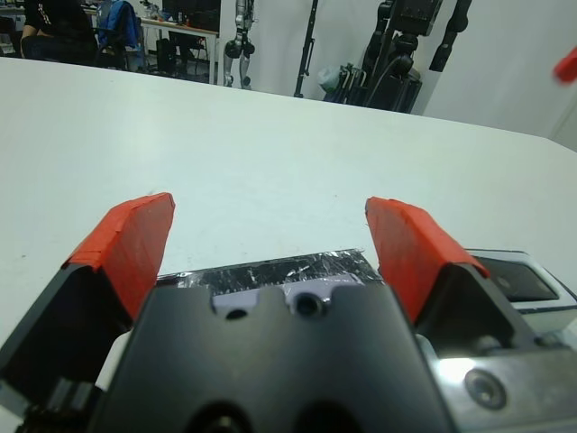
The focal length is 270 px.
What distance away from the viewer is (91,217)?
17.9 cm

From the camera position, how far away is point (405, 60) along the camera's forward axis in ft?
5.456

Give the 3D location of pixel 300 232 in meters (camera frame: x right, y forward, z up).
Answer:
(0.020, 0.194, -0.003)

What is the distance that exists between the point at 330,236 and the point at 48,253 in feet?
0.569

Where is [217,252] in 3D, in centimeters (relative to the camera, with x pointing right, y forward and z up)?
(-3.4, 16.7, -1.5)

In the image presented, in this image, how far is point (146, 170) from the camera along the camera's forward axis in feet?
0.781

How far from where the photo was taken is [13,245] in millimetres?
151

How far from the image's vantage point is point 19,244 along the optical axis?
0.153 meters

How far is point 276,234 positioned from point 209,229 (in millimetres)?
45

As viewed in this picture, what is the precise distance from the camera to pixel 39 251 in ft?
0.497

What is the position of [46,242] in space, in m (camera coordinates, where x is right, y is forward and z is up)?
(-0.132, 0.158, -0.008)

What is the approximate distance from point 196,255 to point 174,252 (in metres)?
0.014

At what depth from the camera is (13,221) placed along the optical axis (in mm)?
167

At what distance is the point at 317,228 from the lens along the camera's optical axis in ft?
0.659

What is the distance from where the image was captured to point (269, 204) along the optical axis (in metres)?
0.218

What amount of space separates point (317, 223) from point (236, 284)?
0.339 ft
